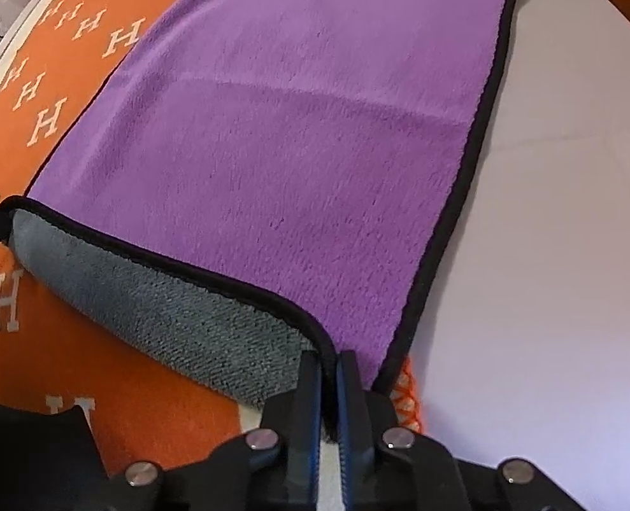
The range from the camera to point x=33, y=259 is 8.0 in.
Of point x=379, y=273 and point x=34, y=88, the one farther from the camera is point x=34, y=88.
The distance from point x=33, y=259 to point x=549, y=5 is 16.0 in.
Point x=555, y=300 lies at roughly 5.6 in from the camera.
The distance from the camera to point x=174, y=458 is 6.0 in.
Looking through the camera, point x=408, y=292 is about 6.0 in away.
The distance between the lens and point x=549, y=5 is 8.3 in.
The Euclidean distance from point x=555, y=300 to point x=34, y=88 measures 20.1 in.
